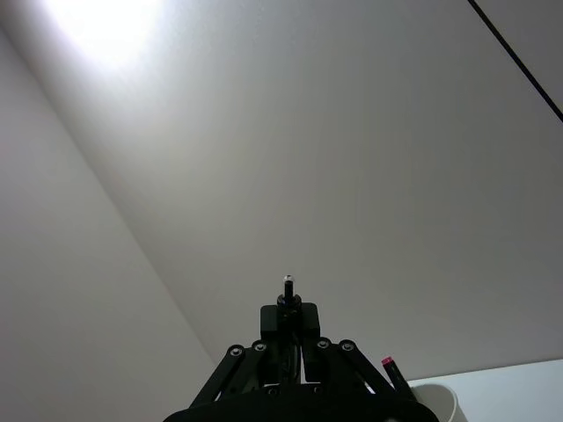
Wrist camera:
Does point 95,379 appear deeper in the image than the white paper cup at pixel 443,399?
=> Yes.
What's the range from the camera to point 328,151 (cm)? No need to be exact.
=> 52 centimeters.
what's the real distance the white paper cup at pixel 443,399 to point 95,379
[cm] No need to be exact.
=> 68 centimeters.
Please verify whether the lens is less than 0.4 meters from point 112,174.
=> No.
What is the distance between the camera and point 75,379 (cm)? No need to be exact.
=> 69 centimeters.
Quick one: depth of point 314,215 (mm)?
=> 577 millimeters.
